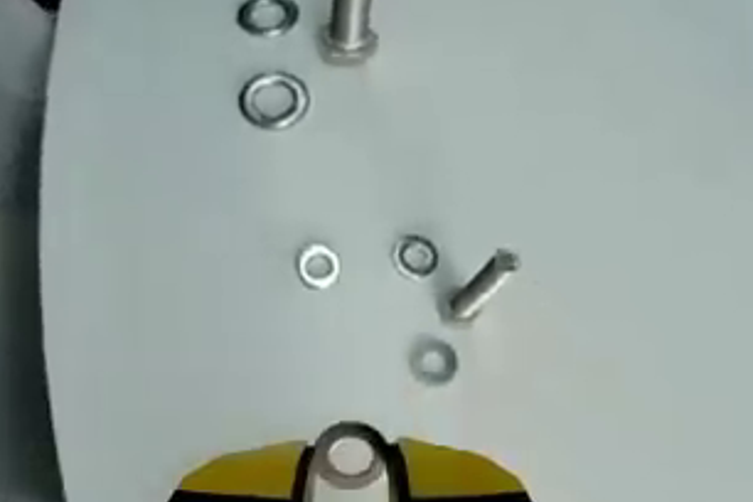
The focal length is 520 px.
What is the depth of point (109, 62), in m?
0.27
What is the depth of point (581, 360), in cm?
21.0
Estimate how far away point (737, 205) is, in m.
0.25
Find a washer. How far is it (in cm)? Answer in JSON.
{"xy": [276, 79], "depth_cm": 26.6}
